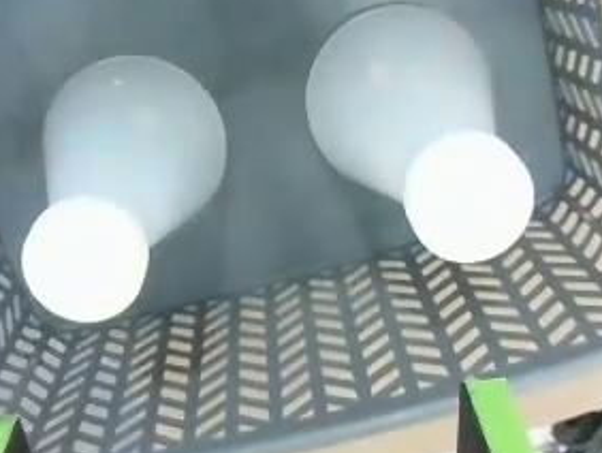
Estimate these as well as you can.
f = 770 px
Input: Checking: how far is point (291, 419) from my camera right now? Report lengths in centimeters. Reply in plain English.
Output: The camera is separated from point (291, 419) by 28.3 centimeters.
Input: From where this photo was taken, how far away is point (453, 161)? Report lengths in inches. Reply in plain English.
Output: Measured from the camera, point (453, 161) is 8.8 inches away.
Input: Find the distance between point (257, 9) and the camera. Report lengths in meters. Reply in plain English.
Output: From where the picture was taken, point (257, 9) is about 0.335 meters away.
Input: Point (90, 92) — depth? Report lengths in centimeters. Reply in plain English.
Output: The estimated depth of point (90, 92) from the camera is 30.4 centimeters.
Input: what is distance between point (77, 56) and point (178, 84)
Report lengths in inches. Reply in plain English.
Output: Taking depth into account, point (77, 56) and point (178, 84) are 2.1 inches apart.
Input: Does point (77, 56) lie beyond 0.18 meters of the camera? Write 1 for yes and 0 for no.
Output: 1
